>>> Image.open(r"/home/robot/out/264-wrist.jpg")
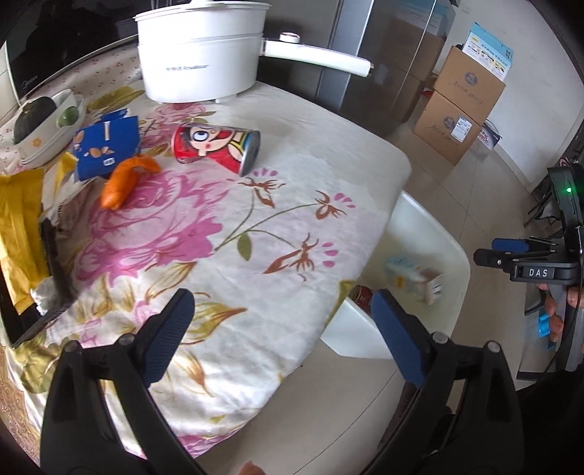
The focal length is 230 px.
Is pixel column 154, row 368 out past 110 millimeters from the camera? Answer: No.
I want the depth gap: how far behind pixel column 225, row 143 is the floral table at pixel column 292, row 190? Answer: Around 39 millimeters.
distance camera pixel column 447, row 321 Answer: Around 230 millimeters.
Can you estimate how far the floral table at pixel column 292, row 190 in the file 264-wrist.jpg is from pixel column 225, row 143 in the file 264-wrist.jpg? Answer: Around 83 millimeters.
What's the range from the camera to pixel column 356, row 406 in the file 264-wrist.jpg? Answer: Around 364 millimeters.
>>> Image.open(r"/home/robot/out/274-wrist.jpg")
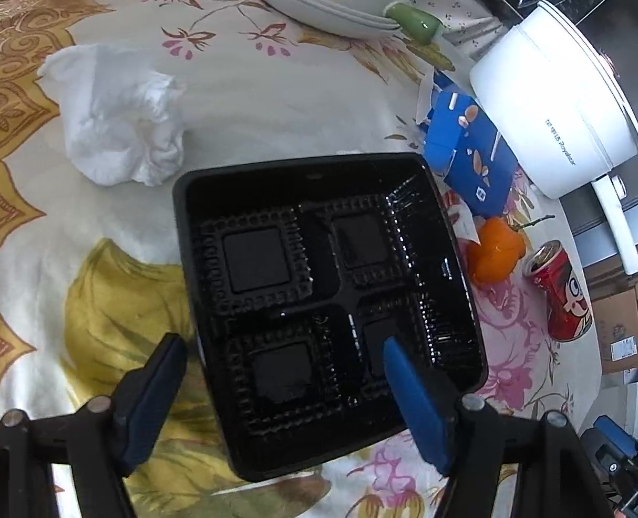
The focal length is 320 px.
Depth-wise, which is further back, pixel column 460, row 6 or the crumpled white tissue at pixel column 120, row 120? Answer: Pixel column 460, row 6.
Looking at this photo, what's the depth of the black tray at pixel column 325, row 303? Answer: Around 128 millimeters.
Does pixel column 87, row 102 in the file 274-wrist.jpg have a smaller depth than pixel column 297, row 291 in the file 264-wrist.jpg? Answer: Yes.
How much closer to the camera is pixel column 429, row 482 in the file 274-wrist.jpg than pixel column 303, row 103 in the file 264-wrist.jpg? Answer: 201 millimeters.
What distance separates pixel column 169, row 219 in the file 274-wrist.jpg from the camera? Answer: Around 130 millimeters.
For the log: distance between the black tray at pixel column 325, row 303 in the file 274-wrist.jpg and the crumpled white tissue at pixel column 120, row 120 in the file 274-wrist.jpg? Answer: Around 111 millimeters.
